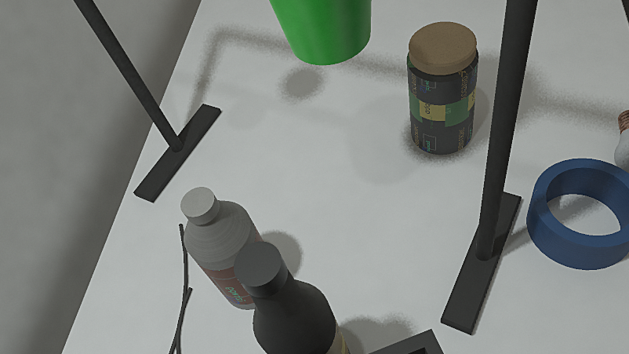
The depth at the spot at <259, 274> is 31.2 cm.
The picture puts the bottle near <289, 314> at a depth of 34.9 cm.
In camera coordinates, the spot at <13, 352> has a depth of 55.0 cm.
